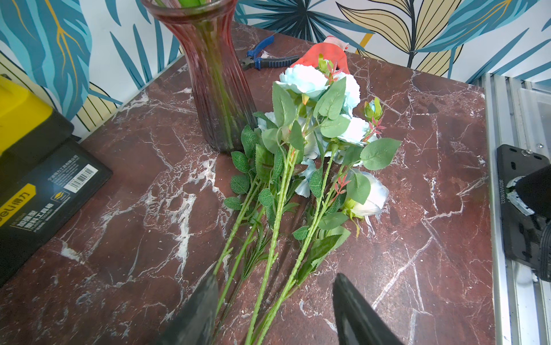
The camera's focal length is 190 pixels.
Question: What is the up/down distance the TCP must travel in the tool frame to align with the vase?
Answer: 122 millimetres up

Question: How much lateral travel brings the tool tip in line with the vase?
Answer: 73 millimetres left

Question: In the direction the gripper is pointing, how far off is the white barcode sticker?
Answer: 207 millimetres

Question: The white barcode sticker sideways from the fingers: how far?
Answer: 290 millimetres left

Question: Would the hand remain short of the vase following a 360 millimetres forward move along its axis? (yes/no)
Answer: no

